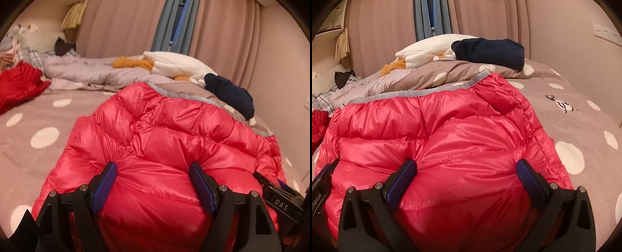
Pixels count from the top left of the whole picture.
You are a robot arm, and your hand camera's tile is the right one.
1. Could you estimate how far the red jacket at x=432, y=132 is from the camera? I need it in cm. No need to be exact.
around 12 centimeters
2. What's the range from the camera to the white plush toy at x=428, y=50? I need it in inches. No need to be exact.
around 20 inches
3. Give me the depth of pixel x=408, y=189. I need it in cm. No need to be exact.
around 8 centimeters
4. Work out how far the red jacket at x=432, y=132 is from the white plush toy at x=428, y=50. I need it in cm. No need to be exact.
around 59 centimeters
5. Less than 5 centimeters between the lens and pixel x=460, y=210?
nope
